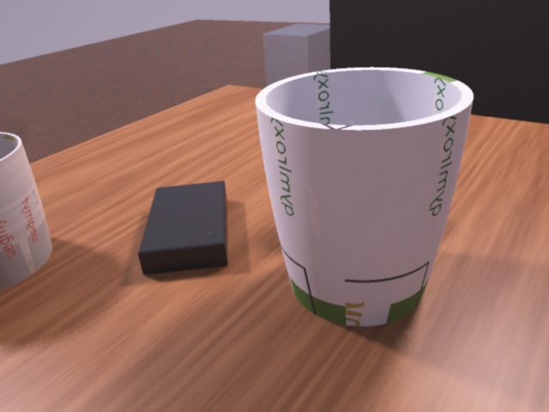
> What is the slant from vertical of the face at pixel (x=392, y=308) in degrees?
10 degrees.
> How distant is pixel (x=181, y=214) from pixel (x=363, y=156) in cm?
15.1 cm.
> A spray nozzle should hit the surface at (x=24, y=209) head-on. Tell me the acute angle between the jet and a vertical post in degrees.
88 degrees.
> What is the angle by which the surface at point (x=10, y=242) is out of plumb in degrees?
3 degrees.
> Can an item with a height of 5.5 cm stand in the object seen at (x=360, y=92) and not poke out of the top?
Yep.
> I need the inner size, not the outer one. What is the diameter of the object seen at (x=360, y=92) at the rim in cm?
7.9 cm.
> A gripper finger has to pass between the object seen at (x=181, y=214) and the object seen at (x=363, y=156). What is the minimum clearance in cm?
3.4 cm.
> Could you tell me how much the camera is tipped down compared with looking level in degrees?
29 degrees.
